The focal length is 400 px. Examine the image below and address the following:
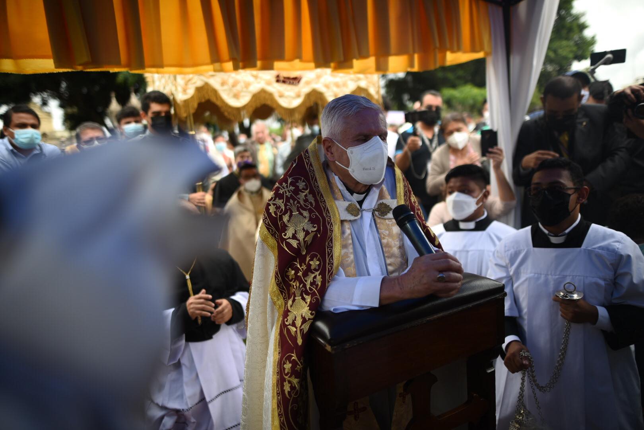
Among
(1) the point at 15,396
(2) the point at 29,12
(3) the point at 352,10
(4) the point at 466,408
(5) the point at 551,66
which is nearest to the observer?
(1) the point at 15,396

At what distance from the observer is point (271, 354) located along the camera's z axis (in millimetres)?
1970

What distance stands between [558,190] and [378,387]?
5.59 feet

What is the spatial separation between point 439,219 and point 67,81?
18.7 meters

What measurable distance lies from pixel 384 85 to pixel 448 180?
3136cm

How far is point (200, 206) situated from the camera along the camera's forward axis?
311 cm

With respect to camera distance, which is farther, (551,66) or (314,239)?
(551,66)

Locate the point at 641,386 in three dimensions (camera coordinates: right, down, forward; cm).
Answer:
(220, 117, 278)

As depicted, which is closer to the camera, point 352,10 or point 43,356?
point 43,356

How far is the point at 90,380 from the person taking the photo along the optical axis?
141cm

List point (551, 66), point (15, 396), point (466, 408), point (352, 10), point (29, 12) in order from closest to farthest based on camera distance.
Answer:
point (15, 396), point (466, 408), point (29, 12), point (352, 10), point (551, 66)

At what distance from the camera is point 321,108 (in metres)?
7.76

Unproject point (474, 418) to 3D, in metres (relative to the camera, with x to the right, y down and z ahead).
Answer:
(0.72, 0.97, 1.91)

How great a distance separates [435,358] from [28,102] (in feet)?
67.2

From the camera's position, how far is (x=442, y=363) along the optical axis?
1.76 meters

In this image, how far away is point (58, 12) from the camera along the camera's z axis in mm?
2400

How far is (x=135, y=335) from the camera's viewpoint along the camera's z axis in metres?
1.49

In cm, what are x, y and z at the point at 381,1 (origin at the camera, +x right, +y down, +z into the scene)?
(50, -181, 343)

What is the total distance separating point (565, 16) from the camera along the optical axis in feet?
15.3

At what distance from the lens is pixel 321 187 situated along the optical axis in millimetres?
2086

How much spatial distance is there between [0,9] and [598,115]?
4722 mm

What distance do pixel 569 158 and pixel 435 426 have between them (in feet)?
10.3

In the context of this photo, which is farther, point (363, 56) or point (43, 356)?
point (363, 56)
